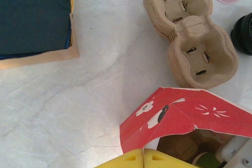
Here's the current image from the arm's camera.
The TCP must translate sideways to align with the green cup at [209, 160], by 104 mm to the right.
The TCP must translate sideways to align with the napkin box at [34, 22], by 181 mm to the left.
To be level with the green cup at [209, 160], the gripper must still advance 132 mm.
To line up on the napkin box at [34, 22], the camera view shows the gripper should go up.
